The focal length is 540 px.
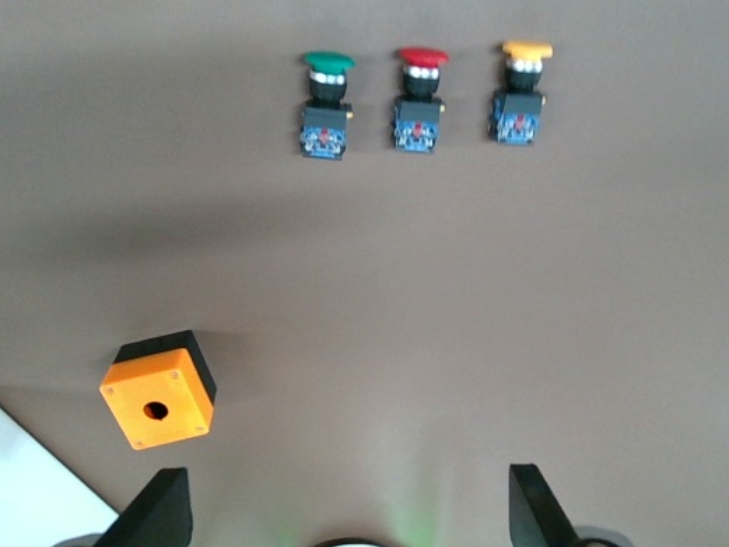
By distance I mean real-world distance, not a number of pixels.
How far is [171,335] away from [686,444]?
2.078ft

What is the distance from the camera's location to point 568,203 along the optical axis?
503 millimetres

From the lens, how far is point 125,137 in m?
0.441

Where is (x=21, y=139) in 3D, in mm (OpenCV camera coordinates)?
(-270, -106, 434)

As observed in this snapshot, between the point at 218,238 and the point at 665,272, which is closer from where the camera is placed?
the point at 218,238

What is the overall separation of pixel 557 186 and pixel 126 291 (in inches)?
16.03

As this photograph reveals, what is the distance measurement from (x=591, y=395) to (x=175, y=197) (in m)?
0.493

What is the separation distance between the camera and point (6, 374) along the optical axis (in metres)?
0.526

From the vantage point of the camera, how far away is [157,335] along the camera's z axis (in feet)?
1.722

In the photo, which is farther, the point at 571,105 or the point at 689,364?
the point at 689,364

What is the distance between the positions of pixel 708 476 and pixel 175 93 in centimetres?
78.6

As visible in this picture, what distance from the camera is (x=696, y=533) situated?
2.482 ft

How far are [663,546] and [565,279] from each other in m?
0.506

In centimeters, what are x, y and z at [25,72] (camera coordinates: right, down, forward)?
(-25.4, -15.1, 41.3)

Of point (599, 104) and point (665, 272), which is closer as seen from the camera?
point (599, 104)

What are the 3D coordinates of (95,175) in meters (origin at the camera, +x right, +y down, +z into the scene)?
(-0.221, -0.081, 0.452)

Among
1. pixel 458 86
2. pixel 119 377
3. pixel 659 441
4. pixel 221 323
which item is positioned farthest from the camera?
pixel 659 441

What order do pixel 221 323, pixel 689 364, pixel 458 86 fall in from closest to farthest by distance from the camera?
pixel 458 86 → pixel 221 323 → pixel 689 364

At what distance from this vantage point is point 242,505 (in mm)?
640

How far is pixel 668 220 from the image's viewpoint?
1.709 ft

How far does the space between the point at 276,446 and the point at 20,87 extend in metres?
0.415

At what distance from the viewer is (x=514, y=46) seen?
0.416 meters

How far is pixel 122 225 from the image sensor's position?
1.552 feet
